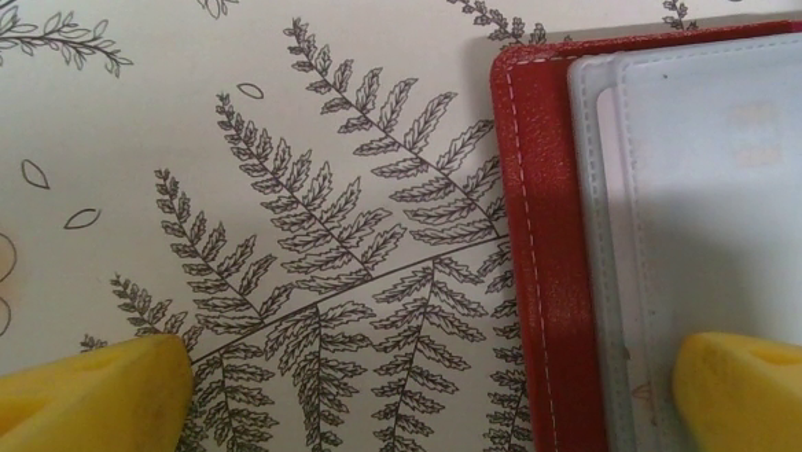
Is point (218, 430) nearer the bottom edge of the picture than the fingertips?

Yes.

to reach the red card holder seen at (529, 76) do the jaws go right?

Yes.

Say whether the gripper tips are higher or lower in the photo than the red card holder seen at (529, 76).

Lower.

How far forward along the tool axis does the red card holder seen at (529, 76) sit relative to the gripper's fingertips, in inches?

0.9 inches.

